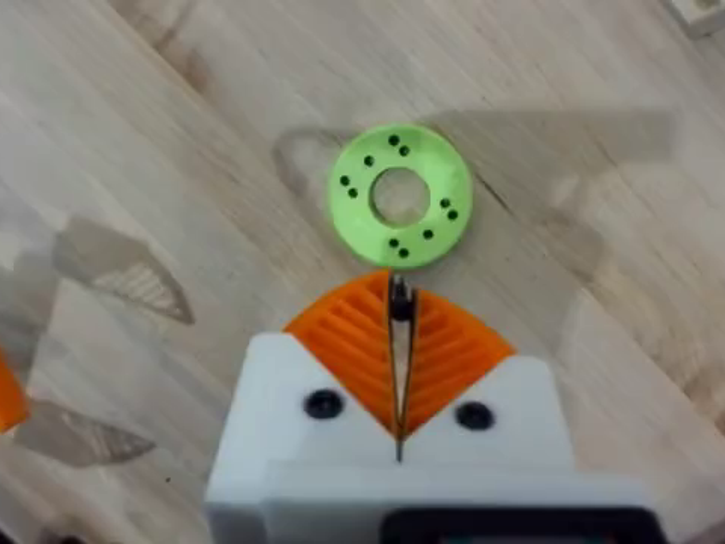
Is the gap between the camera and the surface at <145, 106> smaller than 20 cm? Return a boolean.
False
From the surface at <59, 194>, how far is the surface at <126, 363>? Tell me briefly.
They're about 12.5 cm apart.
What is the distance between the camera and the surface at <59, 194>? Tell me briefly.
Looks like 37.5 cm.
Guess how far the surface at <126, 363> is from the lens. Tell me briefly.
About 40.1 cm from the camera.
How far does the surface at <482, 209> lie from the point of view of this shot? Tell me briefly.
34.9 cm.
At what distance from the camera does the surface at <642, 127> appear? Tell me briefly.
Close to 32.9 cm.
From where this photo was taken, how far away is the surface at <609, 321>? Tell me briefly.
That's 35.7 cm.
